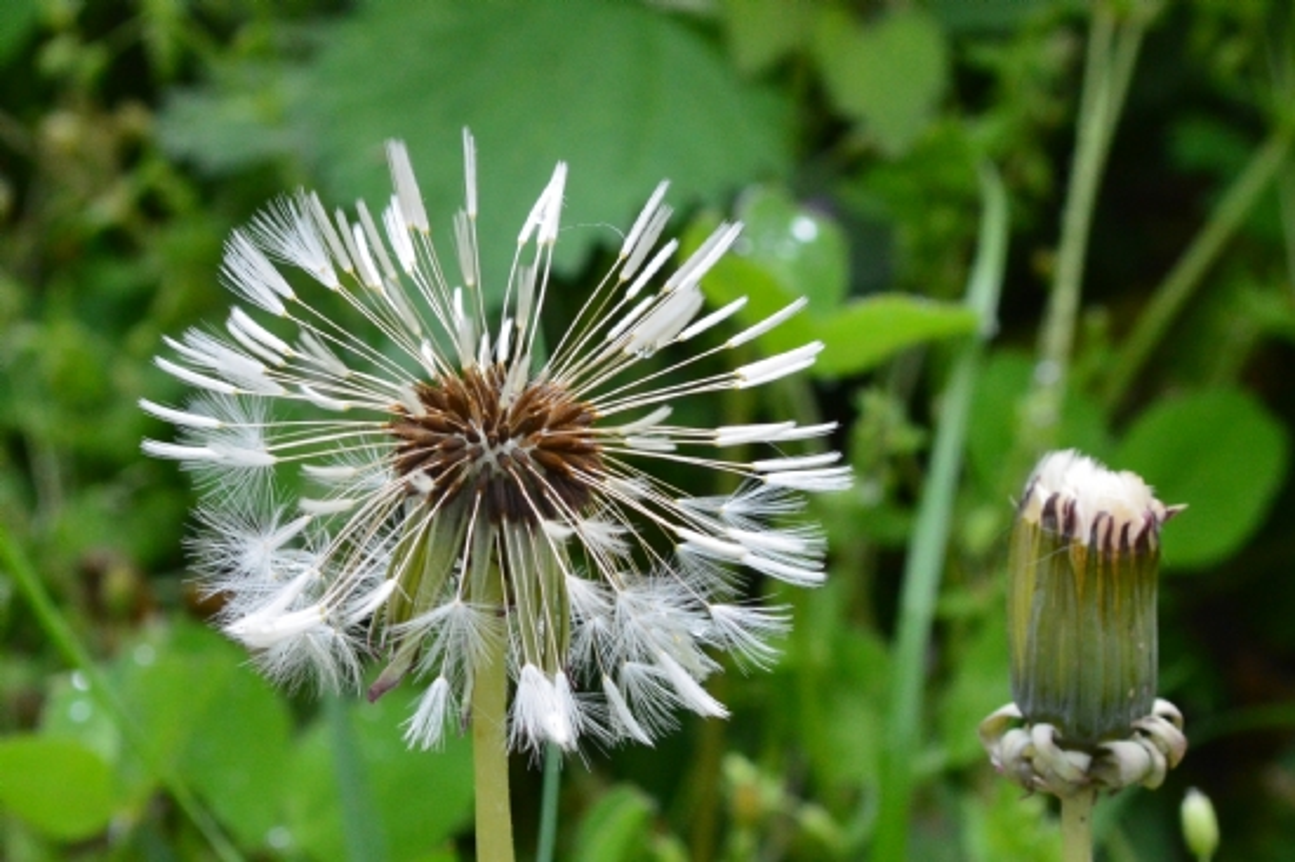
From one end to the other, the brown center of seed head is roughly 0.013m.
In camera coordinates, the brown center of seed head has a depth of 0.141m.
